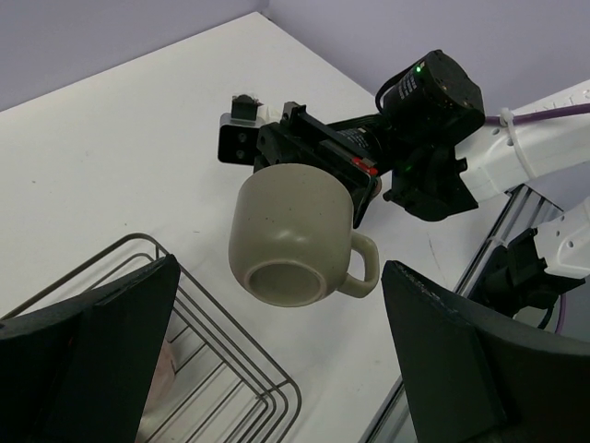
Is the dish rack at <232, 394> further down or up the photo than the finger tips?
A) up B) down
B)
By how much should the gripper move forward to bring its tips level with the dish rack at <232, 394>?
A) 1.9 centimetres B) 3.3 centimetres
B)
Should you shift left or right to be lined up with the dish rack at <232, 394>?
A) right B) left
B)
